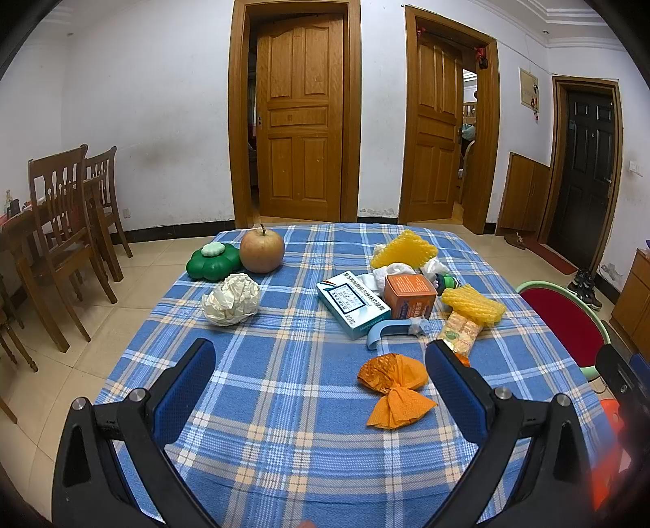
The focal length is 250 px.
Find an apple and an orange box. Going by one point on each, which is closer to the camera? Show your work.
Apple: at (263, 246), depth ≈ 34.1 cm
Orange box: at (409, 295), depth ≈ 24.9 cm
Depths: 24.9 < 34.1
Closer to the camera: orange box
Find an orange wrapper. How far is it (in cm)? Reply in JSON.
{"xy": [391, 375], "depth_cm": 18.7}
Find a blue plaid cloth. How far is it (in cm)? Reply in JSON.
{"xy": [276, 444], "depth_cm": 15.0}
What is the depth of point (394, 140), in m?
1.691
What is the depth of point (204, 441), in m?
0.142
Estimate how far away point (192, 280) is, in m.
0.347
